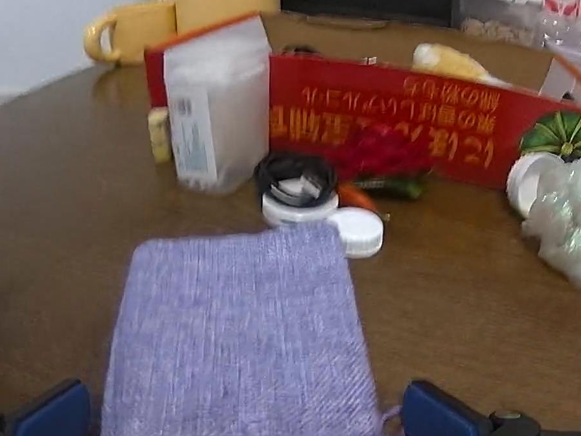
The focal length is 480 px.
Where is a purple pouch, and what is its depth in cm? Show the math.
Position in the image: (241, 361)
Edge pixels: (106, 374), (369, 364)
Span in the image = √((369 - 106)² + (374 - 364)²) = 263 px
Actual span ≈ 9.6 cm
Distance from the camera = focal length × actual span / span in the image = 480 × 9.6 / 263 = 17.5 cm
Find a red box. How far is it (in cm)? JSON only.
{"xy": [442, 121], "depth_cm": 26.7}
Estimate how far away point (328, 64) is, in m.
0.271
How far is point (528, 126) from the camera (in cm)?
24.5
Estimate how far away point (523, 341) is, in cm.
17.9
